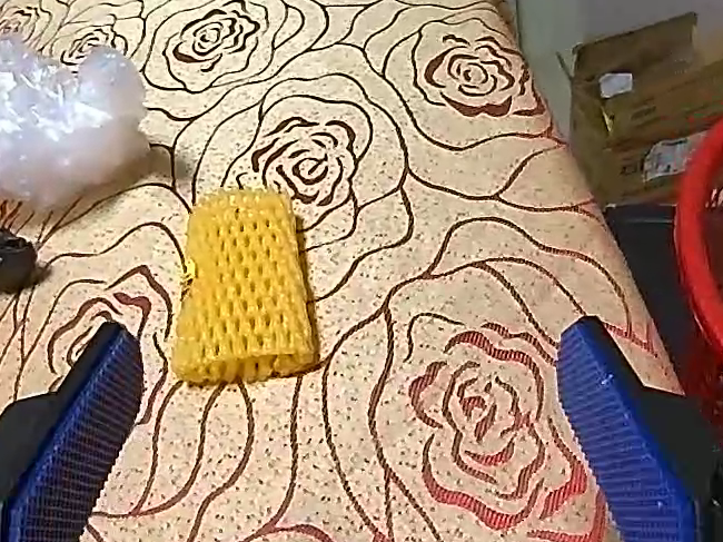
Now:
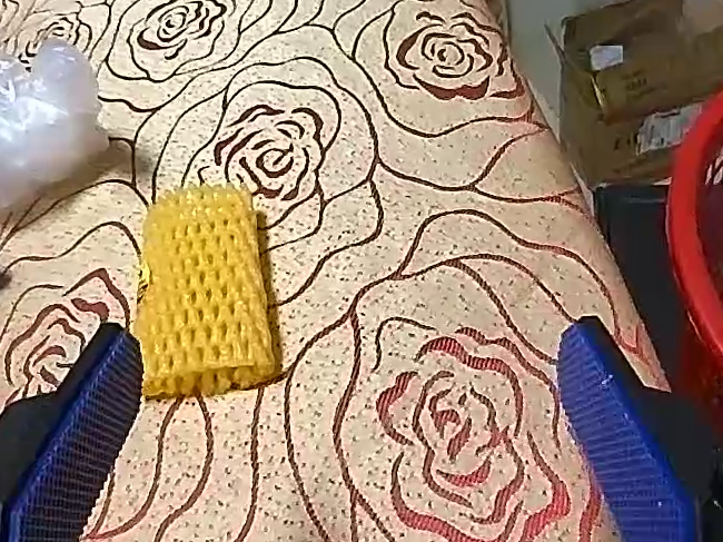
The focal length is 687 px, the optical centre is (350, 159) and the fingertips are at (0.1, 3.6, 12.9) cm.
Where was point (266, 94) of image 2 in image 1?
[300, 106]
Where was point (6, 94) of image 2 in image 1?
[54, 96]
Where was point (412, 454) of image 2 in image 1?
[441, 436]
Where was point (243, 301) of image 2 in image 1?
[285, 294]
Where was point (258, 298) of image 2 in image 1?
[299, 293]
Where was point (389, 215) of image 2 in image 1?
[419, 220]
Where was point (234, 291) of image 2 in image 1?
[277, 285]
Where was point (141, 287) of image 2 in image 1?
[185, 282]
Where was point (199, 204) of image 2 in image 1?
[242, 205]
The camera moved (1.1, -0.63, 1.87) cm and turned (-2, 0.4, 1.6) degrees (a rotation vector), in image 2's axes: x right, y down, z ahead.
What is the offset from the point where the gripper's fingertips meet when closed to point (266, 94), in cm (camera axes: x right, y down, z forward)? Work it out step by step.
In image 1: (300, 106)
Lens distortion: small
Corrected for the turn = (300, 106) rotated by (2, -0.4, -1.6) degrees = (293, 83)
Parallax in x = 293 - 266 = 27 px
Pixels from centre = 293 - 350 = -57 px
Depth = (focal length · move right - pixels from centre · move ahead) / parallax = (687 · 1.1 - (-57) · 1.87) / 27 = (755.7 - (-106.59)) / 27 = 862.29 / 27 = 31.9 cm
Right of the camera = (x - centre x) · depth / focal length = (266 - 350) · 31.9 / 687 = -3.9 cm
Down from the camera = (y - centre y) · depth / focal length = (94 - 159) · 31.9 / 687 = -3.0 cm
Offset = (right, down, depth) - fingertips = (-3.9, -3.0, 31.9) - (0.1, 3.6, 12.9) = (-4.0, -6.6, 19.0) cm
Would the fingertips close on that exact spot? no
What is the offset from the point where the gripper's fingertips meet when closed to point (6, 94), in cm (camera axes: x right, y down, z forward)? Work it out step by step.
In image 1: (54, 96)
Lens distortion: too large to triangulate
Estimated depth ≈ 26.3 cm
Right of the camera ≈ -14.5 cm
Down from the camera ≈ -2.7 cm
Offset = (right, down, depth) - fingertips = (-14.5, -2.7, 26.3) - (0.1, 3.6, 12.9) = (-14.6, -6.3, 13.4) cm
Would the fingertips close on that exact spot? no
